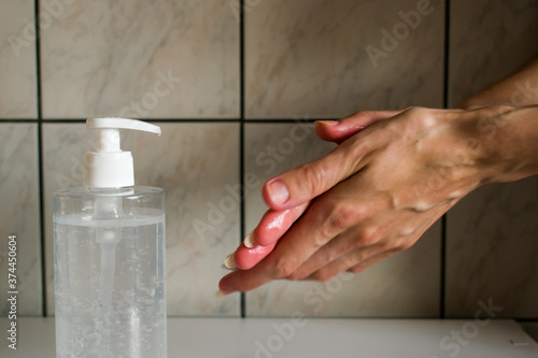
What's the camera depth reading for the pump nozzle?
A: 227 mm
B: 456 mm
B
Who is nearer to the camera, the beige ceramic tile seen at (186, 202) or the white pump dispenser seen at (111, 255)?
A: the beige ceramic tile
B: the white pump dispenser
B
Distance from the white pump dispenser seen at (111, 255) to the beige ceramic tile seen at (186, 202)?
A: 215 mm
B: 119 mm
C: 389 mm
B
